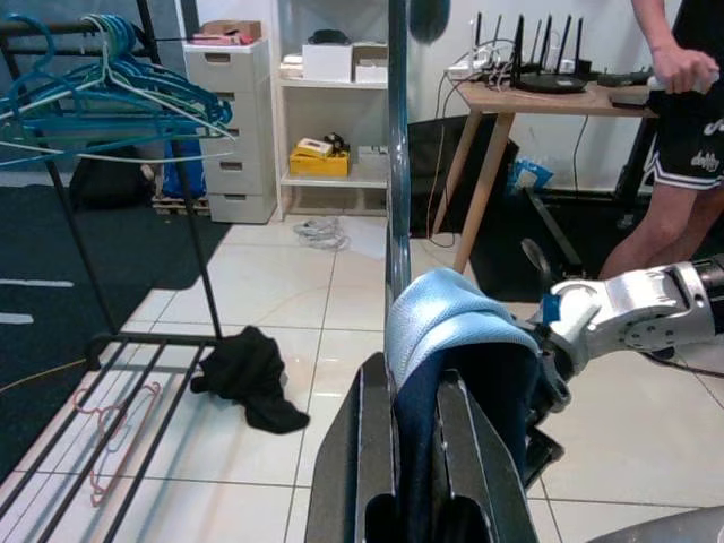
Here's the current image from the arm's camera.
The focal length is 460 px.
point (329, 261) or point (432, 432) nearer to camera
point (432, 432)
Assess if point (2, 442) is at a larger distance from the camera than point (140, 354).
no
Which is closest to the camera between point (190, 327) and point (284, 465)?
point (284, 465)
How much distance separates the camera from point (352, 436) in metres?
0.081
